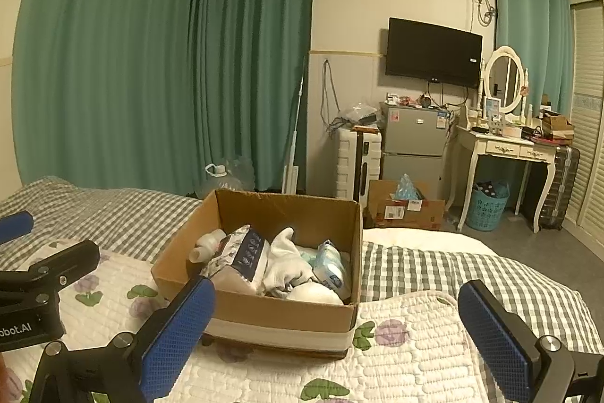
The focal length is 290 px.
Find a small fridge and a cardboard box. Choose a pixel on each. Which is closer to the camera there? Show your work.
Small fridge: pixel (415, 133), depth ≈ 176.1 cm
Cardboard box: pixel (384, 210), depth ≈ 155.5 cm
Comparison: 155.5 < 176.1
Answer: cardboard box
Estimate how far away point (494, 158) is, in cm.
202.3
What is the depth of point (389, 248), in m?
0.489
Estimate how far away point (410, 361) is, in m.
0.291
